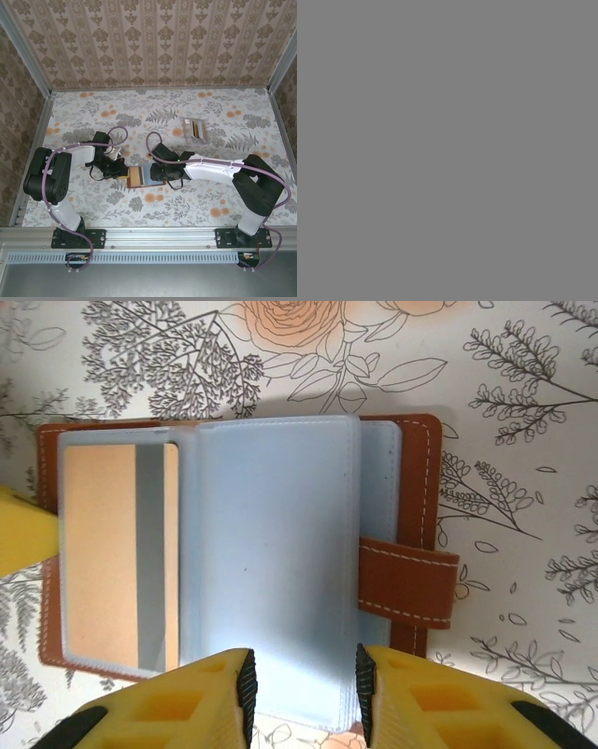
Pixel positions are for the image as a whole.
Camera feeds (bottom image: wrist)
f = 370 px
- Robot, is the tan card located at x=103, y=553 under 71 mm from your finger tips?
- no
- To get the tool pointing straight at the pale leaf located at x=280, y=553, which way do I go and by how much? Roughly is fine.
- 8 mm left; 14 mm up
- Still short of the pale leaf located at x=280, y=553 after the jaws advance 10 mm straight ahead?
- yes
